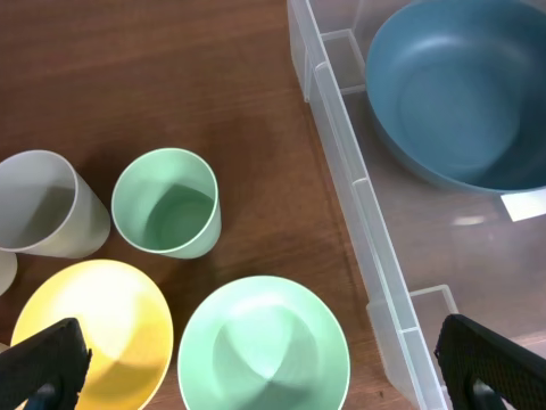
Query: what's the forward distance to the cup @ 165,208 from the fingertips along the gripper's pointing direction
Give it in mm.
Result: 228 mm along the approach axis.
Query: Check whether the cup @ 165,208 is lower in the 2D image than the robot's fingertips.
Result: No.
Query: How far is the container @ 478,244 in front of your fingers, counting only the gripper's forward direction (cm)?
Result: Looks like 20.6 cm.
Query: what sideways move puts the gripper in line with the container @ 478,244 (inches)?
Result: Around 7.4 in to the right.
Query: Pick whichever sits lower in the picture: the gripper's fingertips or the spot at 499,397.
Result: The spot at 499,397 is lower in the picture.
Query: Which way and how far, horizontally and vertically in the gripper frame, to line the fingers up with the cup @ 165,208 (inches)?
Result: To center the cup @ 165,208 on the tool axis, the gripper moves 3.6 in to the left and 3.0 in down.
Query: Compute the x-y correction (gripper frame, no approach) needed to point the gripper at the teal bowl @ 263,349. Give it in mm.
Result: It's 2 mm to the left and 166 mm down in the gripper's frame.
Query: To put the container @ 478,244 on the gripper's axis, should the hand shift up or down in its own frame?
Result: In the end effector's frame, pointing straight at the container @ 478,244 requires the gripper to move down.
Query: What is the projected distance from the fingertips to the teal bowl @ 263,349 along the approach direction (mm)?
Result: 149 mm ahead.
